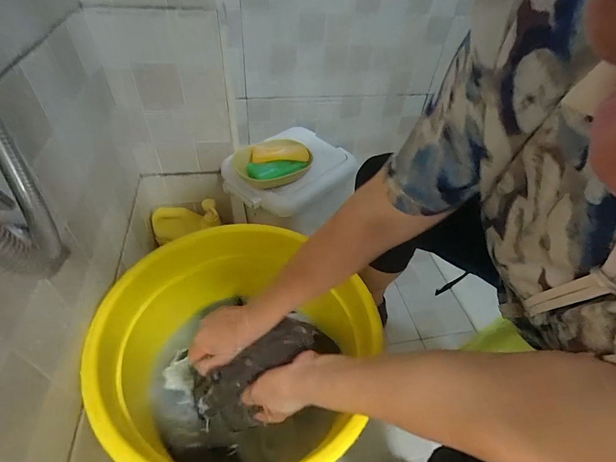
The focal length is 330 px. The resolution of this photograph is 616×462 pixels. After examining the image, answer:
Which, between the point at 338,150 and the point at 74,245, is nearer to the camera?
the point at 74,245

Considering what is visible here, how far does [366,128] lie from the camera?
1160 mm

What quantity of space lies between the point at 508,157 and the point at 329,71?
89.2 cm

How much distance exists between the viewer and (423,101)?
1111mm

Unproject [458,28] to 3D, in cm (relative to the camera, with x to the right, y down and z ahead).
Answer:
(44.1, -59.4, 96.1)

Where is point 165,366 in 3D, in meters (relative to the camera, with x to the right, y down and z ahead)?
(-0.216, 0.206, 0.496)

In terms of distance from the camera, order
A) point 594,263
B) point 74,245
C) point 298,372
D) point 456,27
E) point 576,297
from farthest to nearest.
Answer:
point 456,27 > point 74,245 > point 298,372 > point 576,297 > point 594,263

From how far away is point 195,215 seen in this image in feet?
2.48

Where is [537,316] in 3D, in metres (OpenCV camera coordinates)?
(0.202, 0.075, 0.288)

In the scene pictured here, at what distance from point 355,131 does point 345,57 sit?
0.25 metres

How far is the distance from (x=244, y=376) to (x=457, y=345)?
0.60 metres

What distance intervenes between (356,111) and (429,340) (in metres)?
0.77

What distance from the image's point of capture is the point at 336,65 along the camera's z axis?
1.01 meters

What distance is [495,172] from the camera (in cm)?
27.1

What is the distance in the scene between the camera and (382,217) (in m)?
0.35

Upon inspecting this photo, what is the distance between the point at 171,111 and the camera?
0.62 m

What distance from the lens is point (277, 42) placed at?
97.8cm

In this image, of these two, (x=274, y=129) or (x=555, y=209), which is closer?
(x=555, y=209)

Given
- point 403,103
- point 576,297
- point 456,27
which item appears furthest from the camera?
point 403,103

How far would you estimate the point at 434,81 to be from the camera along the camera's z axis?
1.07m

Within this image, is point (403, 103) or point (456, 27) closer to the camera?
point (456, 27)

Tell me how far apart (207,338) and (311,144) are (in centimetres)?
46.3

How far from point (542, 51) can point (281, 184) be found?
0.45 metres
